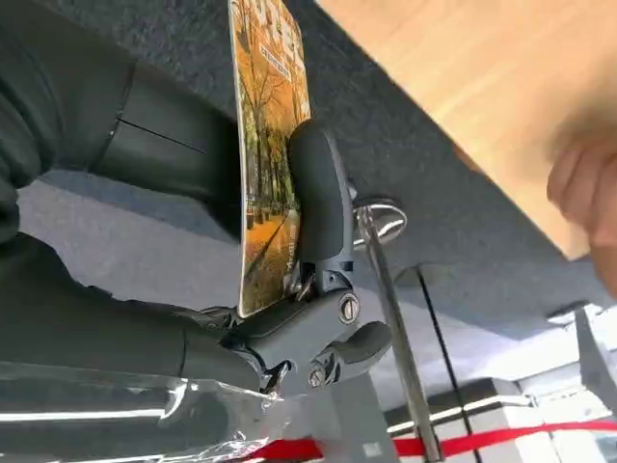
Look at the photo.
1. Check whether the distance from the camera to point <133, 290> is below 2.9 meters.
Yes.
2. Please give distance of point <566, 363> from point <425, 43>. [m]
5.7
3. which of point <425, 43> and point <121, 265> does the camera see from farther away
point <121, 265>
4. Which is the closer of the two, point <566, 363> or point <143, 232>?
point <143, 232>
